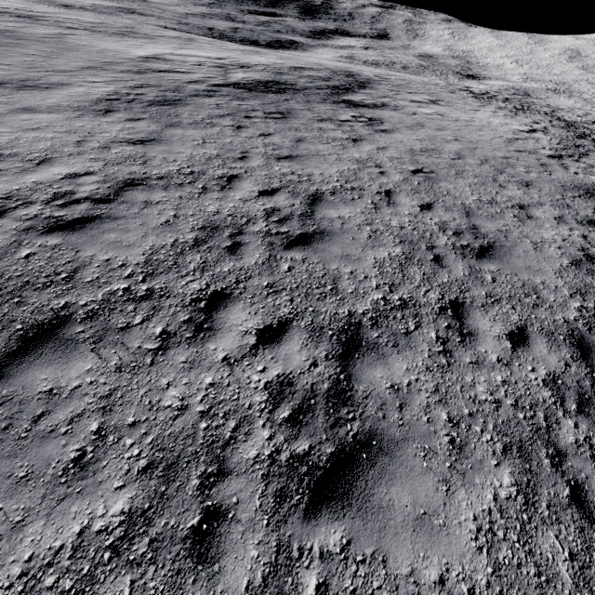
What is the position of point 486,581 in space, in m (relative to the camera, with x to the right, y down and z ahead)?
(1.77, 2.66, 2.78)

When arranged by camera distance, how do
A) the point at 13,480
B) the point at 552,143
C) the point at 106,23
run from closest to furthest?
the point at 13,480 → the point at 552,143 → the point at 106,23

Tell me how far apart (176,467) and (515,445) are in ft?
13.2

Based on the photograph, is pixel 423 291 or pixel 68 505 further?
pixel 423 291

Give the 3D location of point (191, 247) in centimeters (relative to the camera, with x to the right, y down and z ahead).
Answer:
(-190, -89, 531)

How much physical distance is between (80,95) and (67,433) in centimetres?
1231

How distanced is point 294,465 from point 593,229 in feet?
34.2

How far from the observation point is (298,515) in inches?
115

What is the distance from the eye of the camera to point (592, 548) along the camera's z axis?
309 cm

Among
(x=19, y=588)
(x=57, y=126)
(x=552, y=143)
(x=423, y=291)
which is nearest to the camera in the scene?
(x=19, y=588)

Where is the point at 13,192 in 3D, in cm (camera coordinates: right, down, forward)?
(-544, -200, 570)

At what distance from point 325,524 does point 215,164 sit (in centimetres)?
792

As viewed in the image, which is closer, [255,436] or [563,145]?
[255,436]

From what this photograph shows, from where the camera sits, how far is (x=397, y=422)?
3688 millimetres

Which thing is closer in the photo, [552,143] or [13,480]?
[13,480]

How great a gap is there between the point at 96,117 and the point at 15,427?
9.61 metres

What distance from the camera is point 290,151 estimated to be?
9.20m

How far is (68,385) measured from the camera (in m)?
3.42

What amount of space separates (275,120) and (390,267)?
8.71 metres

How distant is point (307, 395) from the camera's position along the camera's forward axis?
375 cm

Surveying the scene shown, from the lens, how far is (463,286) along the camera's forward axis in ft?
18.6

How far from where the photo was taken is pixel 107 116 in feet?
30.3

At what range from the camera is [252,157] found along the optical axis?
332 inches
